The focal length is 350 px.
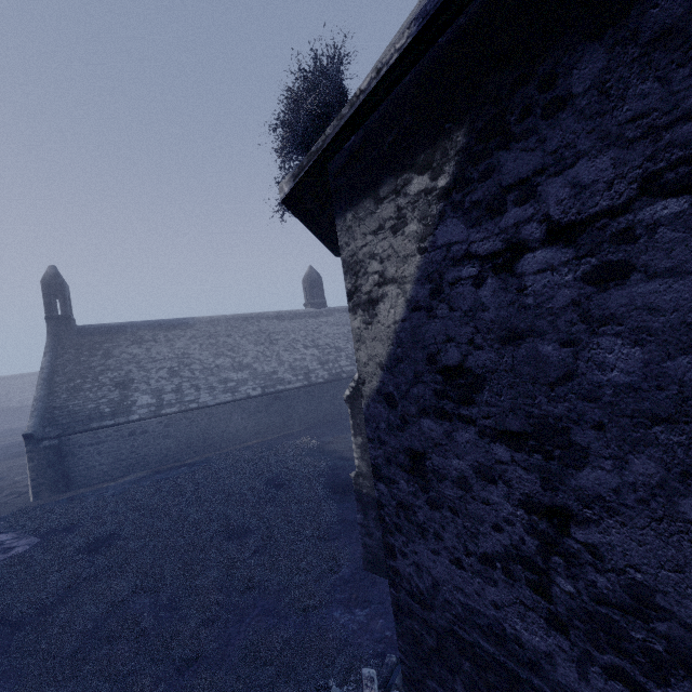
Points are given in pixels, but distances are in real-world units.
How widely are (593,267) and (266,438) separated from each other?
22454 millimetres

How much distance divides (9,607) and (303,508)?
7.34 metres

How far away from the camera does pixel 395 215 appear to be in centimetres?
327

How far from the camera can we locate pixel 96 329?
2350cm

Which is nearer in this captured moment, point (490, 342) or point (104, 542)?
point (490, 342)

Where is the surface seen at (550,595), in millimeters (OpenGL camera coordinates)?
(1425, -1733, -2406)

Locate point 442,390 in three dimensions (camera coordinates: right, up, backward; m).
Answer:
(0.85, -0.39, -3.03)

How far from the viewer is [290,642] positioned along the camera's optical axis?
18.8 feet

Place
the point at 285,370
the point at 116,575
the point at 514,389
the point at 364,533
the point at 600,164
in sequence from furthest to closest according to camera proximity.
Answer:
the point at 285,370 → the point at 116,575 → the point at 364,533 → the point at 514,389 → the point at 600,164

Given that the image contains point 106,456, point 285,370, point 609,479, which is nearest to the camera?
point 609,479

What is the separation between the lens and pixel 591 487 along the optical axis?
209 cm

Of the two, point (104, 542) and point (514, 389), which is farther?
point (104, 542)

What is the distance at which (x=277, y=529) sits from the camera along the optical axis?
984cm

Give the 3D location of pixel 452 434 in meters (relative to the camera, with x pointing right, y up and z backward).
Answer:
(0.92, -0.76, -3.00)

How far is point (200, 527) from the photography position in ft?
34.6

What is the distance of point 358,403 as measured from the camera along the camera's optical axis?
299 inches

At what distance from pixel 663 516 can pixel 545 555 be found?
0.86m

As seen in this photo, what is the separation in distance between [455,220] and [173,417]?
21137 mm

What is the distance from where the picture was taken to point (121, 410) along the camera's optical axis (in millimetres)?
19219

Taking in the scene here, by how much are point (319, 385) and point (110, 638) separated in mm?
18652

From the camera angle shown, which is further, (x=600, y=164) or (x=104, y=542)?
(x=104, y=542)

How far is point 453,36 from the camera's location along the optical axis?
2.51 m

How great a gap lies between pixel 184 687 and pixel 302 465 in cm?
953
